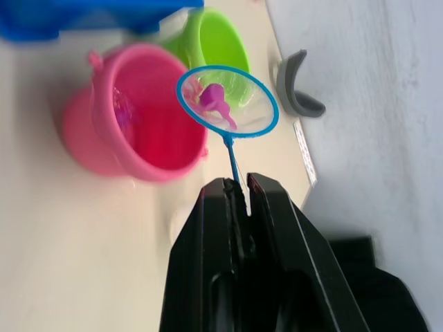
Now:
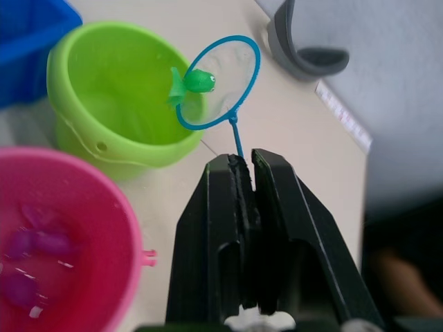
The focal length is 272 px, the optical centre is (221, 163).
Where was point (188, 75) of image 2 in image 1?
moved
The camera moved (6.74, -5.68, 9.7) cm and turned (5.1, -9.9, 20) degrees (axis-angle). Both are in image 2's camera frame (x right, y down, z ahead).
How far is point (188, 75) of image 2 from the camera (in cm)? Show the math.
Same point in image 1: it moved, so can't triangulate
Depth ≈ 20.1 cm
